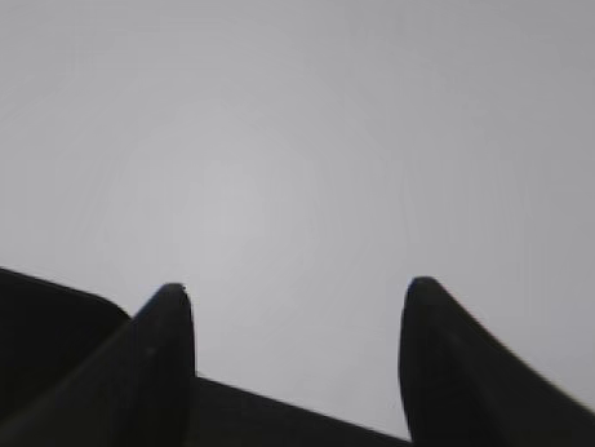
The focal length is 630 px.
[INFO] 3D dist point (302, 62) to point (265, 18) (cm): 4.1
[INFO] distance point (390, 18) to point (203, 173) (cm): 15.2
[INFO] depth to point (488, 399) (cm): 8.0
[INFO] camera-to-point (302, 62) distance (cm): 38.0
